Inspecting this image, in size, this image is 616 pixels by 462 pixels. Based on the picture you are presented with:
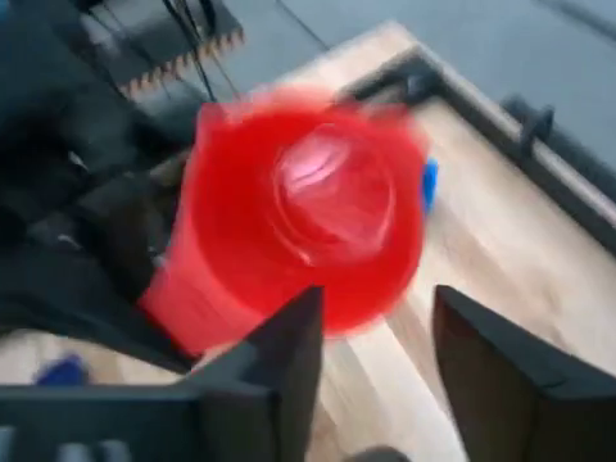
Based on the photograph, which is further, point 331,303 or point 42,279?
point 42,279

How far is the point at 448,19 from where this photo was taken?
207.2cm

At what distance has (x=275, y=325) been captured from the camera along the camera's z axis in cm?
8.0

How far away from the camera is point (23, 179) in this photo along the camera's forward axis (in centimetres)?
16.3

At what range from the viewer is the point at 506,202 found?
0.456 meters

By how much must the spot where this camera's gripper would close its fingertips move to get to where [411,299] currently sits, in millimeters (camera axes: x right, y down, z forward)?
(90, 53, 319)

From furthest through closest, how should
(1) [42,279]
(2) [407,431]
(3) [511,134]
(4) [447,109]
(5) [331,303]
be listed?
(4) [447,109] > (3) [511,134] > (2) [407,431] > (1) [42,279] > (5) [331,303]

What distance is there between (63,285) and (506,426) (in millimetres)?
159

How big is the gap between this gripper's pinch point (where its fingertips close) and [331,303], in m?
0.034

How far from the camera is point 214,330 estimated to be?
0.157 meters

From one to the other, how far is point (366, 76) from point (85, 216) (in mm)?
531

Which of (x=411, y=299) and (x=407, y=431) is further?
(x=411, y=299)

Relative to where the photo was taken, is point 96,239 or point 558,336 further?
point 558,336

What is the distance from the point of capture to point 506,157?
48.5 cm

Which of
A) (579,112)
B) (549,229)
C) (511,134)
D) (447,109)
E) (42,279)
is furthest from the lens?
(579,112)

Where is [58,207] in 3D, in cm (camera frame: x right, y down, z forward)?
(-9.7, -0.9, 16.8)

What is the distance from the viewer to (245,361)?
6.5cm

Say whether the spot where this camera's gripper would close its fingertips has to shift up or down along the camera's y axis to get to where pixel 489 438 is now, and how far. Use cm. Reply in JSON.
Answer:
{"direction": "down", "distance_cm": 1.8}

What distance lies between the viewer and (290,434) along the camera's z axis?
0.067 meters

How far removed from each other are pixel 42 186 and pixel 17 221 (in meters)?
0.016

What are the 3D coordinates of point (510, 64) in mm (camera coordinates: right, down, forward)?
(919, -756, 1812)

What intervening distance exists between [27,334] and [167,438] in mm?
600

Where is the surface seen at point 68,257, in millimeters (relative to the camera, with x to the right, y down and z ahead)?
(-92, 10, 166)

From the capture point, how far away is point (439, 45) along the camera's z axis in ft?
6.518

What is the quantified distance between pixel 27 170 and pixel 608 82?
2090 mm

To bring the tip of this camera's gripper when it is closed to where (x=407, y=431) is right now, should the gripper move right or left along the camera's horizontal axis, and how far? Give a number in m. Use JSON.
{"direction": "right", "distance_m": 0.071}

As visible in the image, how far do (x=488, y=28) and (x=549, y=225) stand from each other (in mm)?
1933
